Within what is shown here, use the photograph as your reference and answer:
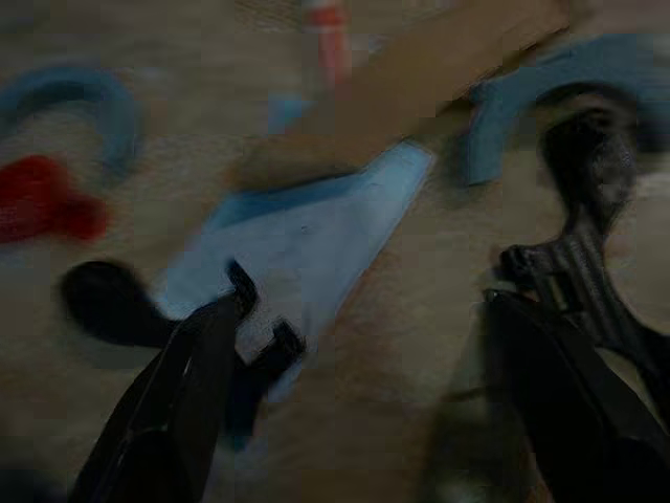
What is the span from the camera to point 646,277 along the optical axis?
0.359ft

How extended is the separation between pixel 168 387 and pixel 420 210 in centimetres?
8.2

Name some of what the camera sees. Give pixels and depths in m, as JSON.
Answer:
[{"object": "white paper scrap", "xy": [305, 241], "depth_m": 0.124}]

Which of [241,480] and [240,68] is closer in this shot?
[241,480]

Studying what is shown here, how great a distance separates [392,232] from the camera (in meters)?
0.122

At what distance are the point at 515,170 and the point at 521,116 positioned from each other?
1.9 cm

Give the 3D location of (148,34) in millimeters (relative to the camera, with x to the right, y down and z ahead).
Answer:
(-76, -85, 172)

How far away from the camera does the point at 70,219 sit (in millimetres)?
141

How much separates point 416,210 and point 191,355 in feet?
0.245

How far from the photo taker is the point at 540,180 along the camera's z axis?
0.123 meters

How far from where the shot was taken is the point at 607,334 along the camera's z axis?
104 millimetres

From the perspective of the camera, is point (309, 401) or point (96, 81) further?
point (96, 81)

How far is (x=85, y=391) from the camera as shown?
119 mm

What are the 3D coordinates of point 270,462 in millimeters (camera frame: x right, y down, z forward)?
(-16, 53, 105)

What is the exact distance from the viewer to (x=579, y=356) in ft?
0.249

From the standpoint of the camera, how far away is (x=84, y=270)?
128 millimetres

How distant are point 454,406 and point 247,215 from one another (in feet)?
0.261
